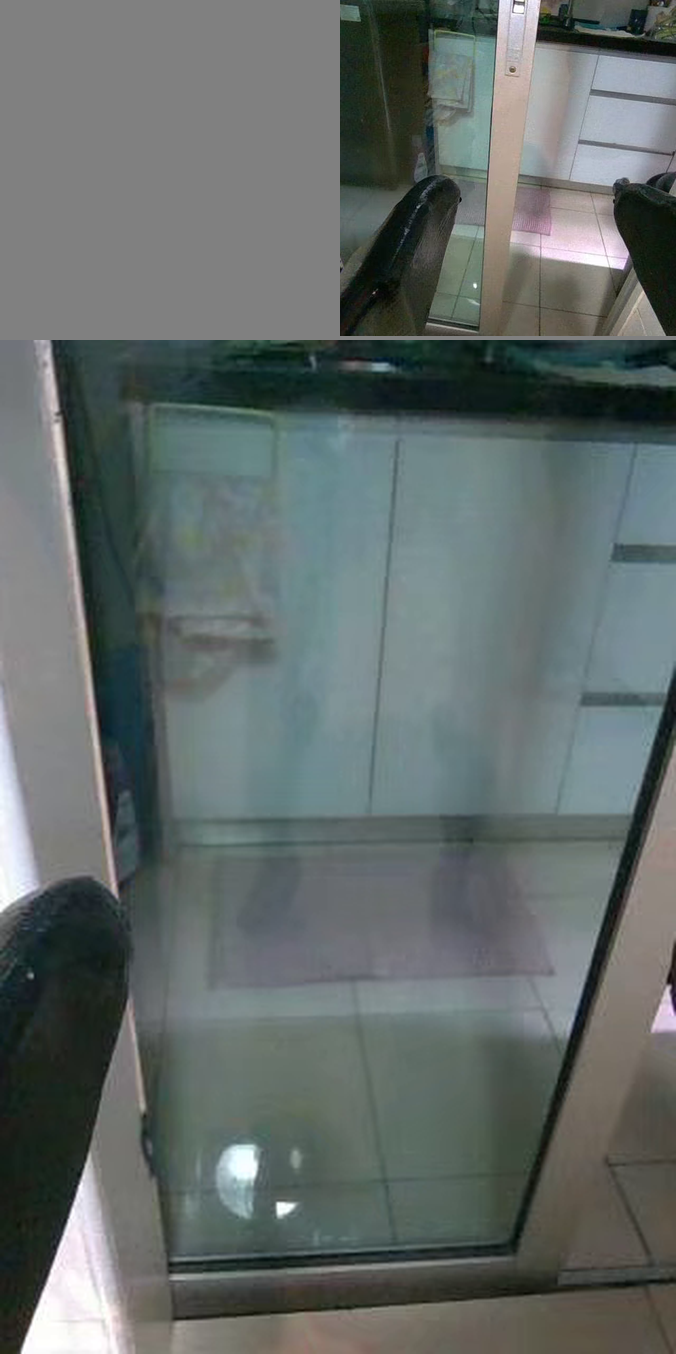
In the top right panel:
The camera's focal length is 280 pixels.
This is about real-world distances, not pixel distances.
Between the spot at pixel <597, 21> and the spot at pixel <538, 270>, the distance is 88 cm.
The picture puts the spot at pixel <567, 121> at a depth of 111 cm.
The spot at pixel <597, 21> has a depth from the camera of 97 cm.
